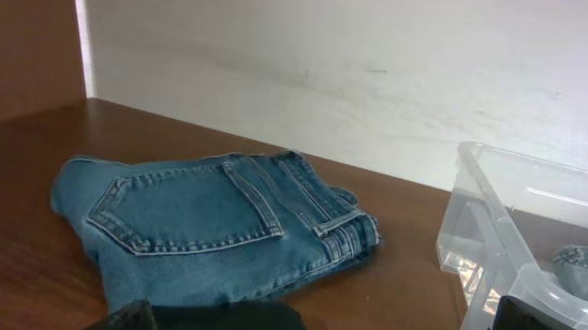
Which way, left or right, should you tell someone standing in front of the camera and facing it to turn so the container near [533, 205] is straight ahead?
left
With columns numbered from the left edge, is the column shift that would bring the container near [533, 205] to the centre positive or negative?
negative
